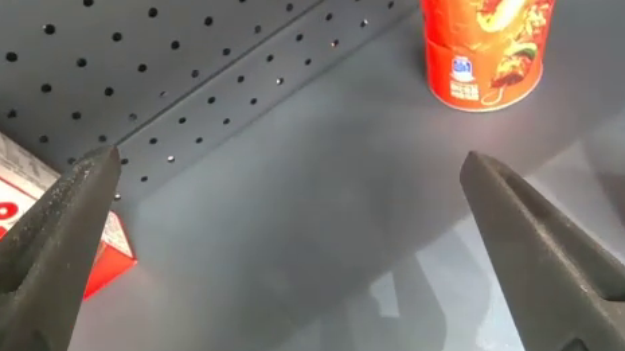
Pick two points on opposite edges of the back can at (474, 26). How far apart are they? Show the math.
True size ~ 6.6 cm
Opposite edges: (424, 26), (549, 26)
Apparent size = 549 - 424 = 125 px
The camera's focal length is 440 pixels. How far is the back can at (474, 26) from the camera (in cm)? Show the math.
Distance = focal length * true size / apparent size = 440 * 6.6 / 125 = 23.2 cm
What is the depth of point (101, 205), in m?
0.115
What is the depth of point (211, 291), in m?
0.279
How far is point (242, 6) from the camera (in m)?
0.268
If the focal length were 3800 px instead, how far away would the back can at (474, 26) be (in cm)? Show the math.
Distance = focal length * true size / apparent size = 3800 * 6.6 / 125 = 200.6 cm
